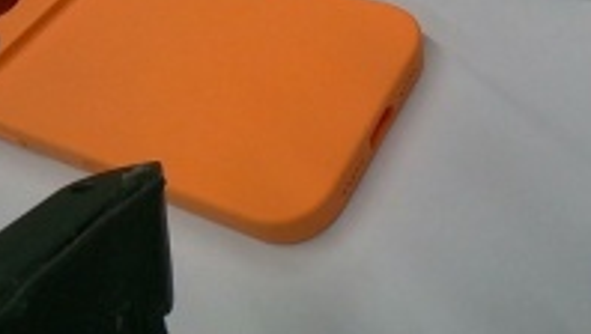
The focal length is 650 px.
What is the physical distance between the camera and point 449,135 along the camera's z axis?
16.3 centimetres

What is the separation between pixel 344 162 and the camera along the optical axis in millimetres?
151

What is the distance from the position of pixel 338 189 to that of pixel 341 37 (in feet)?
0.15

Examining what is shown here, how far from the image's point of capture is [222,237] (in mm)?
162

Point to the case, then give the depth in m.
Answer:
(159,70), 0.182 m

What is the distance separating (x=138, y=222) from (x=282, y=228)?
0.07 m

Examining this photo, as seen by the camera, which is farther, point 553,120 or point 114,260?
point 553,120

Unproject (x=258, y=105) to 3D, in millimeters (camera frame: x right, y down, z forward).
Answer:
(-9, -16, 167)

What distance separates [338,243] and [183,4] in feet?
0.29

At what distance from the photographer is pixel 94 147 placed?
0.562 feet

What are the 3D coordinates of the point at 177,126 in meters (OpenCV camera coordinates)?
(-0.028, -0.010, 0.169)

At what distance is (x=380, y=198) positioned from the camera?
157 mm

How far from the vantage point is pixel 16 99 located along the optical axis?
0.614 ft

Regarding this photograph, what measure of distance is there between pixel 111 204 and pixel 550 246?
10.2 centimetres

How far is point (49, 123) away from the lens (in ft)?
0.59

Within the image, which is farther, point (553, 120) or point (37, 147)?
point (37, 147)

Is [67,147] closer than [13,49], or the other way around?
[67,147]

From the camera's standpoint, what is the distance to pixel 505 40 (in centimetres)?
17.6
